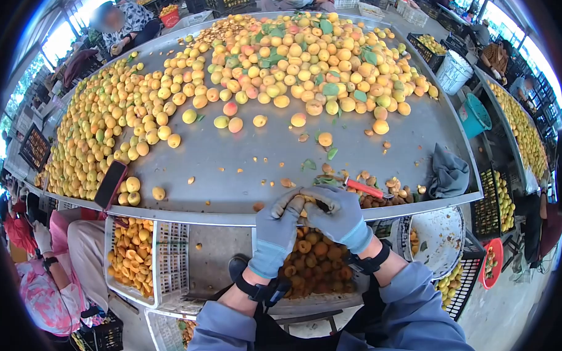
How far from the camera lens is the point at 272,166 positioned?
18.65 inches

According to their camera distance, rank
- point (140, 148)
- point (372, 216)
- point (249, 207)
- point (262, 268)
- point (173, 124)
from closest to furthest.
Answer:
1. point (262, 268)
2. point (372, 216)
3. point (249, 207)
4. point (140, 148)
5. point (173, 124)

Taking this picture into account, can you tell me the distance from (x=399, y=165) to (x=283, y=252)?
409 mm

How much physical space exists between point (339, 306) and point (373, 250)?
0.323 m

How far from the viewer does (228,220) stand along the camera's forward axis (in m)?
0.395

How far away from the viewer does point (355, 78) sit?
480 mm

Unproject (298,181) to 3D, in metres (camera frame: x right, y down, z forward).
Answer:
(0.042, 0.015, 0.451)

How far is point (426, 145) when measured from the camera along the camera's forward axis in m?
0.483

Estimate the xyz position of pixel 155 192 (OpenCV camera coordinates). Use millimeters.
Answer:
(-341, 48, 430)

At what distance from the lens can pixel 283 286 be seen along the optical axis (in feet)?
1.017

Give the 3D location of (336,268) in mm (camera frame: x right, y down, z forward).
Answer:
(195, 332, 592)

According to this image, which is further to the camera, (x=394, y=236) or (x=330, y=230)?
(x=394, y=236)

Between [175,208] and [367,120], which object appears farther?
[367,120]

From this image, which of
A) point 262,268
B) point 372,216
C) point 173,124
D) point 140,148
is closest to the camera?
point 262,268

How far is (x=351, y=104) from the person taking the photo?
0.503 metres

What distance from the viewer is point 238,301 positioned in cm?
26.3

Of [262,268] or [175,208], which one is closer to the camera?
[262,268]

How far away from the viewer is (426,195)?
0.413 metres

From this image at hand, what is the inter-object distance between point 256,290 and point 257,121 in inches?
16.00

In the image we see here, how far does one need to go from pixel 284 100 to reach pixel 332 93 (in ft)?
0.460

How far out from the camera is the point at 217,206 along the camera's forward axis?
1.464ft

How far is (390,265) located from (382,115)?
414 millimetres

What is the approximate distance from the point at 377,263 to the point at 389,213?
0.449ft
